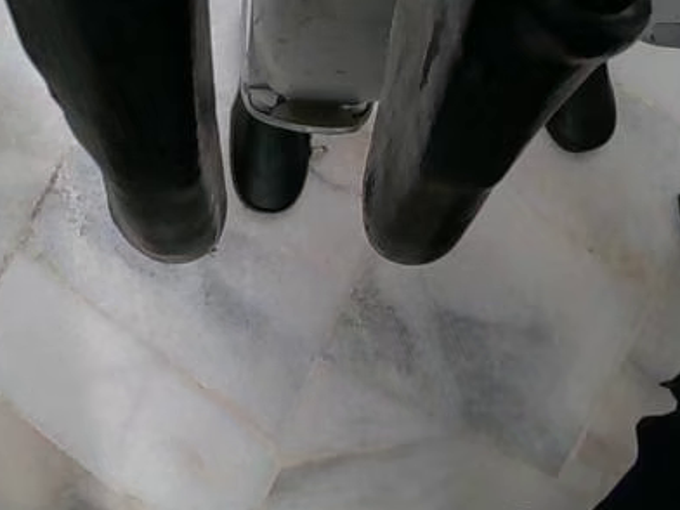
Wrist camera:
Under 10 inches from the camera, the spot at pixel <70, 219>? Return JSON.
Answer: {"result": false}
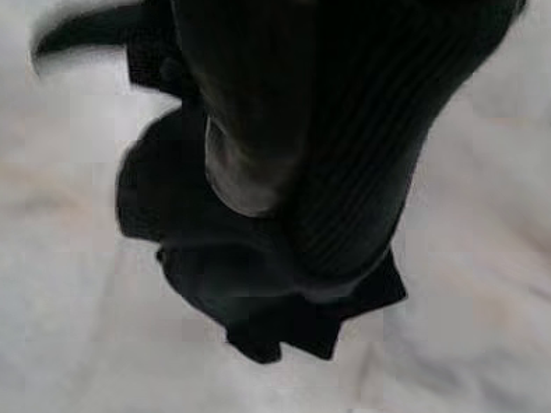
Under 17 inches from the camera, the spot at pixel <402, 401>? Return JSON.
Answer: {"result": false}
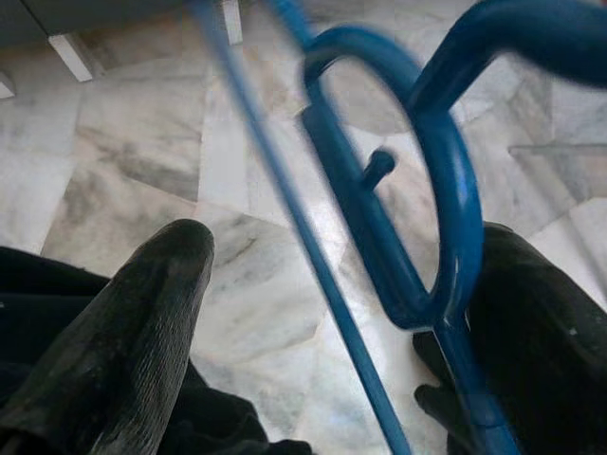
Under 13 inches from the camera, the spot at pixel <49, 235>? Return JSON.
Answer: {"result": false}
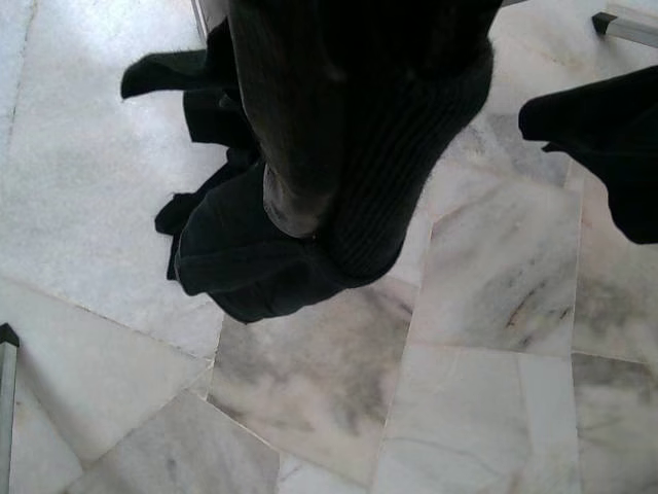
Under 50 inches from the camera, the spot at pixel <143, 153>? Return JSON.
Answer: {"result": true}
